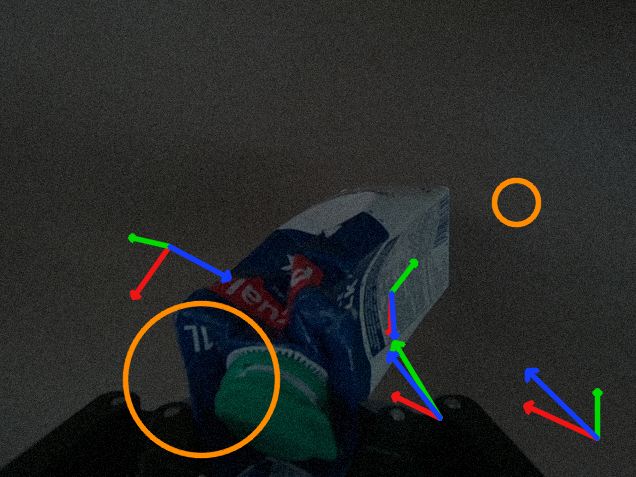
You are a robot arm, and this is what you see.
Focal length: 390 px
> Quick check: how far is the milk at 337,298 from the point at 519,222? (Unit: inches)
about 15.9 inches
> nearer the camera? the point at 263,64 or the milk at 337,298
the milk at 337,298
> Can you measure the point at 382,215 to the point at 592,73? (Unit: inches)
about 14.8 inches
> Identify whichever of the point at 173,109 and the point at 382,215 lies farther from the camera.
the point at 173,109
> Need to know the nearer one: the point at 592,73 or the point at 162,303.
the point at 592,73
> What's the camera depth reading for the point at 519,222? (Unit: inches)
about 17.3 inches
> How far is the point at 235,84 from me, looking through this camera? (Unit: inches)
about 15.9 inches
